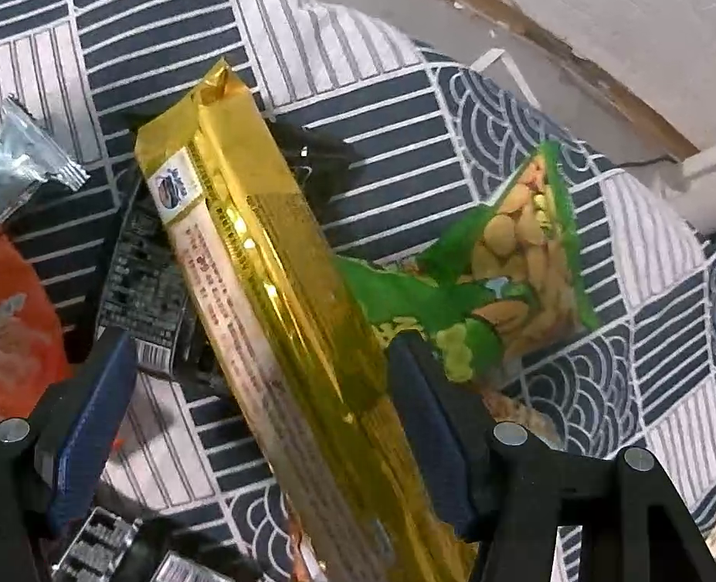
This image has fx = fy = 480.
When the point at (11, 142) and the point at (575, 316) are compared by camera distance, the farther is the point at (575, 316).
Comparing the point at (435, 291) and the point at (392, 195), the smaller distance from the camera belongs to the point at (435, 291).
Between the point at (384, 98) and the point at (159, 376), the greater distance from the camera belongs to the point at (384, 98).
The distance of the point at (435, 291) from the point at (518, 218) is about 39 mm.
